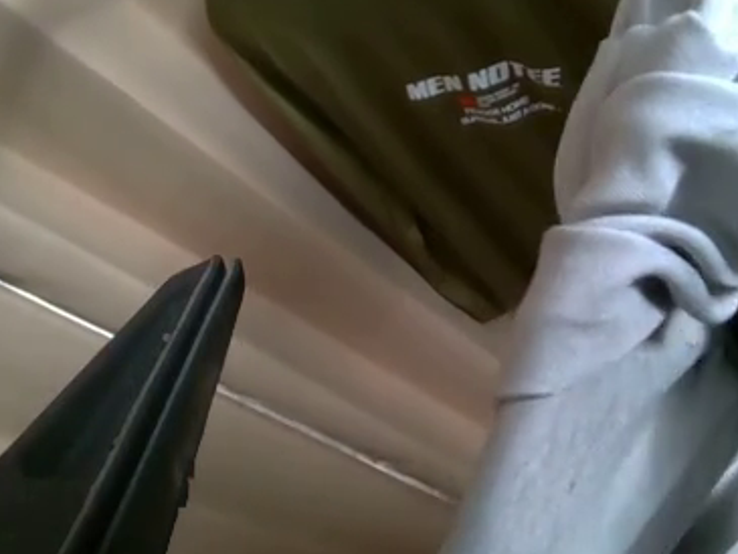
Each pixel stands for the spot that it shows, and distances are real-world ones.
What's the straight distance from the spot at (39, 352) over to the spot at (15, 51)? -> around 257 mm
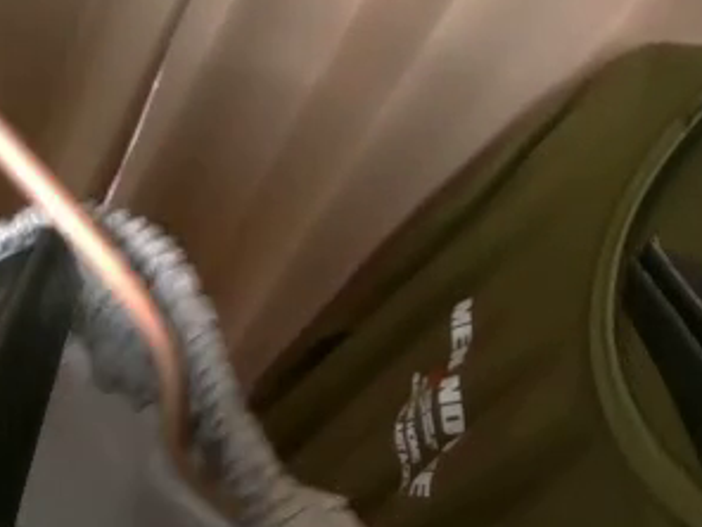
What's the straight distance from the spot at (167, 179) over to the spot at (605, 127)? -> around 426 mm
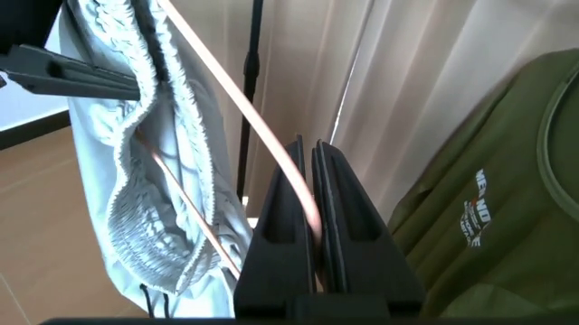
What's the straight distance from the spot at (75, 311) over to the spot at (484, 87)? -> around 1322 mm
